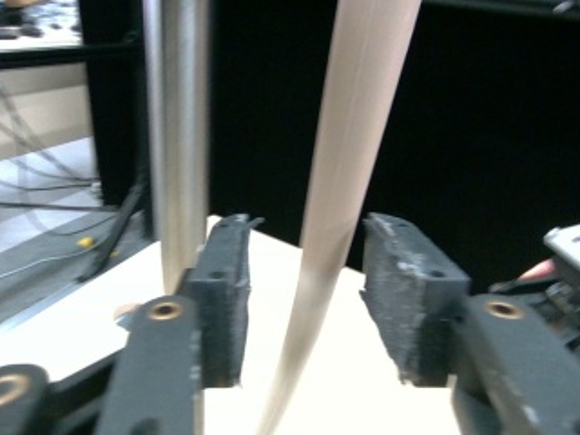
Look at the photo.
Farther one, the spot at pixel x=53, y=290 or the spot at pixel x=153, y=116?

The spot at pixel x=53, y=290

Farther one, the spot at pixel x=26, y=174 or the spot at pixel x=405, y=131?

The spot at pixel x=26, y=174

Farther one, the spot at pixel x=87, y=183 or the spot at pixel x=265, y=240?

The spot at pixel x=87, y=183

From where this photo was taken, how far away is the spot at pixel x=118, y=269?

Around 53.1 cm

